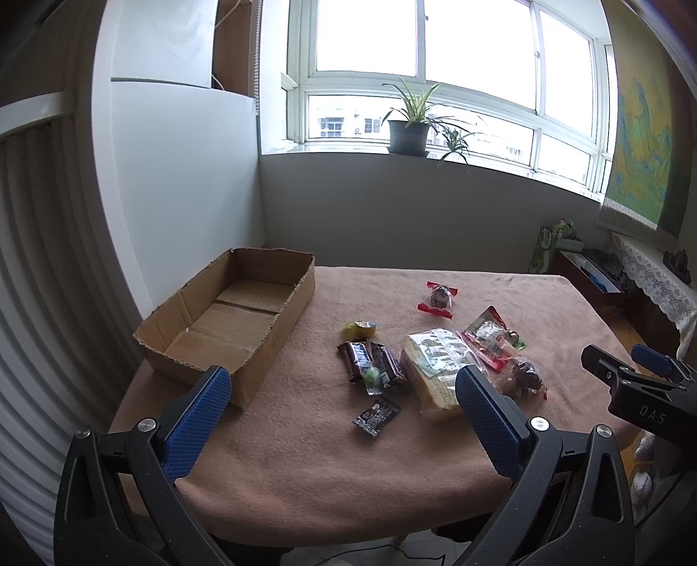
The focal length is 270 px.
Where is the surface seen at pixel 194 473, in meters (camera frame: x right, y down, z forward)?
(-0.142, 0.176, 0.179)

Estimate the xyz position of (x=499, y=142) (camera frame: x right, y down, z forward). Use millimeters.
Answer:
(1035, -973, 1366)

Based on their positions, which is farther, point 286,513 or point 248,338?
point 248,338

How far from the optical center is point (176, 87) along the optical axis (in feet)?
0.965

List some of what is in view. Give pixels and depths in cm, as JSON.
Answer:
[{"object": "small dark packet", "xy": [375, 412], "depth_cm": 25.0}, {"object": "table", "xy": [305, 456], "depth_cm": 21.3}, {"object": "yellow candy", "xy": [358, 330], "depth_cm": 35.4}, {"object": "open cardboard box", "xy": [227, 321], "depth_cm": 37.1}]

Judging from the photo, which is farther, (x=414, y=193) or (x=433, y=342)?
(x=414, y=193)

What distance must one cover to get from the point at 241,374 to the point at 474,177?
93.1 centimetres

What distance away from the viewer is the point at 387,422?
0.248 metres

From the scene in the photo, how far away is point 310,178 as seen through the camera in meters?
0.830

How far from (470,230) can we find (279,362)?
87.4cm

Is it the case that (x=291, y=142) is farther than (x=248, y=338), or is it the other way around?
(x=291, y=142)

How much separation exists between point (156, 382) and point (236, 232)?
1.626 ft

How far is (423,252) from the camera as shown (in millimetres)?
964

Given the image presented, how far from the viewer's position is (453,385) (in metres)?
0.241

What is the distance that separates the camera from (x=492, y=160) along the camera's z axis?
1.389 metres

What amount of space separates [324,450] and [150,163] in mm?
446

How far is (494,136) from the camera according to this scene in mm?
1349

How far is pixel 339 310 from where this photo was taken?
40.8cm
